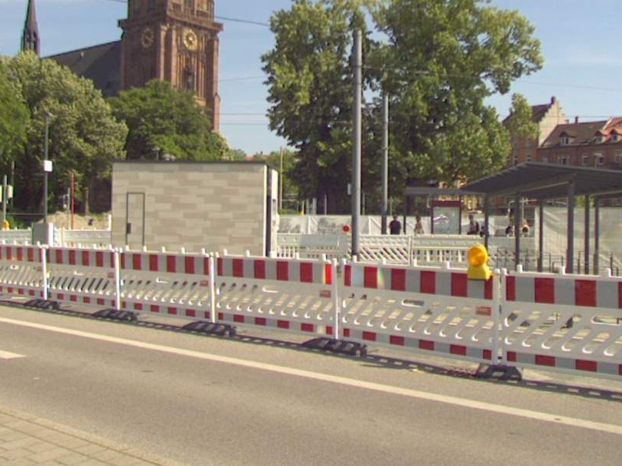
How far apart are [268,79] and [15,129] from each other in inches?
819

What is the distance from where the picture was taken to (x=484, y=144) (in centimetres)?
5517

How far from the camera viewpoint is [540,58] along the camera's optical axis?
5667cm

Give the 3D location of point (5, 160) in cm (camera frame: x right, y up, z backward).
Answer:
(-2544, 588, -6278)

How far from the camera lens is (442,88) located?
56.1 meters

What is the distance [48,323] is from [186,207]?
267 inches

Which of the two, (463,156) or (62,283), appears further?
(463,156)

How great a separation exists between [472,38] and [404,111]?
7.68 m

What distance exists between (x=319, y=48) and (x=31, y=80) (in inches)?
1045

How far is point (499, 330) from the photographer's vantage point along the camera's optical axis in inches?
434

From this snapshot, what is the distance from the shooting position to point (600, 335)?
10811mm

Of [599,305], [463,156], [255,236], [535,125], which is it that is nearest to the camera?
[599,305]

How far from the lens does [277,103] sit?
198ft

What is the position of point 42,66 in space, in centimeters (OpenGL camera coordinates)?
(-2442, 1476, -6840)

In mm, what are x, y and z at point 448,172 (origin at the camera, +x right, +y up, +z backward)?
(10083, 4361, -56587)

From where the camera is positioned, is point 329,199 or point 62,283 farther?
point 329,199

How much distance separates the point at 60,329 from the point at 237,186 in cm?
758

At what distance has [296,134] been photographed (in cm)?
5943

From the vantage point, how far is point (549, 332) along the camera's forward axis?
41.6ft

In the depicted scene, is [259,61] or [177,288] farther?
[259,61]

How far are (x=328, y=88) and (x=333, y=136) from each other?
12.8 ft

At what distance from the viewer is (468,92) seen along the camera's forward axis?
54.8m

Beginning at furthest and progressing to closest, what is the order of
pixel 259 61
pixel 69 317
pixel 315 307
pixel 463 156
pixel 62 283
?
pixel 259 61
pixel 463 156
pixel 62 283
pixel 315 307
pixel 69 317
